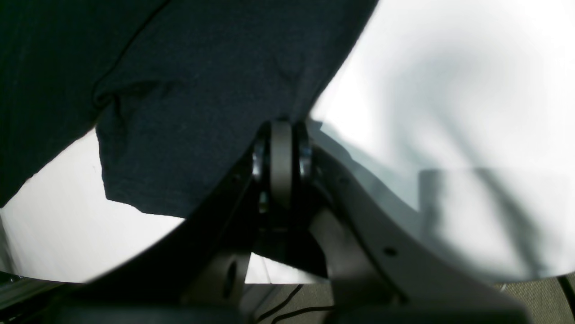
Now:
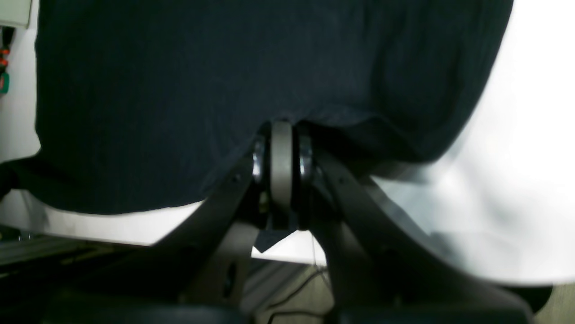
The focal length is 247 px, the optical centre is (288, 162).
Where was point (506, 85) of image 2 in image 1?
out of view
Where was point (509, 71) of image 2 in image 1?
out of view
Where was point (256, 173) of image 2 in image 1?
on the gripper
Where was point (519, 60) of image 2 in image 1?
out of view
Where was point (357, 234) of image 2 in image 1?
on the gripper
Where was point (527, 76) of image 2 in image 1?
out of view
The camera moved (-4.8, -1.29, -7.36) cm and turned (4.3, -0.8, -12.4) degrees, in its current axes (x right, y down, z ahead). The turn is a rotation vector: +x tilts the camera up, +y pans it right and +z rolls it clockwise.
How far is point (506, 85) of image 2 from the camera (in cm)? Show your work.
In image 1: out of view, so can't triangulate
Depth ≈ 14.3 cm
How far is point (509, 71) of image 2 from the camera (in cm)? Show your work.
In image 1: out of view, so can't triangulate
Depth ≈ 14.1 cm
